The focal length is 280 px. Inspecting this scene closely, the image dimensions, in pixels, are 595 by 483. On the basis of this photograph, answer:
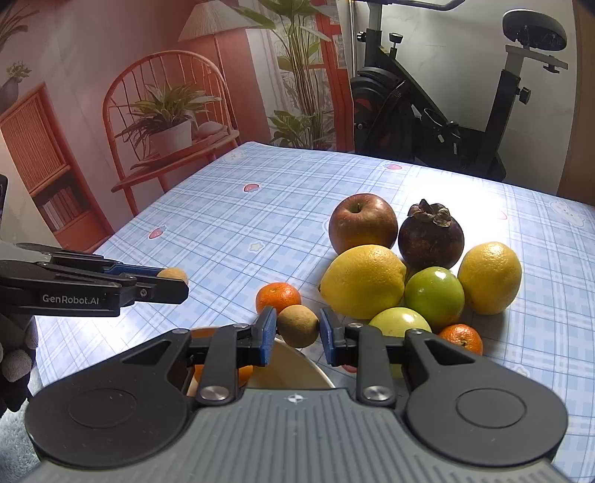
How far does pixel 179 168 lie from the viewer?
82.5 centimetres

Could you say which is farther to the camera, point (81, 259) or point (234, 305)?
point (234, 305)

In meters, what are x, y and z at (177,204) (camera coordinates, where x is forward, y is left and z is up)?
(0.433, 0.200, 0.071)

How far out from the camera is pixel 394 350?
86 millimetres

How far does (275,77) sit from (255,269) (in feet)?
2.69

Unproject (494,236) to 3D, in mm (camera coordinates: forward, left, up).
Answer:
(250, -217, 11)

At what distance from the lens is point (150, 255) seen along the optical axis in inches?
13.28

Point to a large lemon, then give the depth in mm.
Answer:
(363, 281), 183 mm

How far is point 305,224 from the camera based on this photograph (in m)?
0.32

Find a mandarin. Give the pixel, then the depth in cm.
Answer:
(278, 296), 21.2 cm

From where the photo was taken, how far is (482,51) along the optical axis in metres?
0.70

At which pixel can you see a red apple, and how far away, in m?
(363, 223), 0.223 m

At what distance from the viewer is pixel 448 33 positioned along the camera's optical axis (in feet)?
2.52

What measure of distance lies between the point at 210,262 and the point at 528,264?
34.5 centimetres

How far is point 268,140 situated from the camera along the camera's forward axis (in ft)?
3.10

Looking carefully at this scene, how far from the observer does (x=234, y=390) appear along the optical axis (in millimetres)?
59

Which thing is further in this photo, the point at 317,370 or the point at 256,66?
the point at 256,66

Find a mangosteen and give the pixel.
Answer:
[431, 234]

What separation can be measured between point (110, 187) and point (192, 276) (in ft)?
2.22

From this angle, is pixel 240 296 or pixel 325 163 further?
pixel 325 163

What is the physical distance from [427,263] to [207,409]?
0.20 meters

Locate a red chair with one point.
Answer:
[177, 162]
